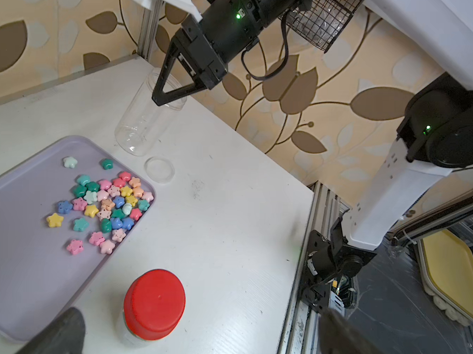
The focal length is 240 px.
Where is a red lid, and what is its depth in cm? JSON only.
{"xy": [155, 301], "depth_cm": 26.7}
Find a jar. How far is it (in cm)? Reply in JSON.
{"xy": [145, 120], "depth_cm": 36.6}
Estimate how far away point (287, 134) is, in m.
0.746
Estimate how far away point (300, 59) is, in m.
0.625
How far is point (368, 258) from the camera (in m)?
0.455
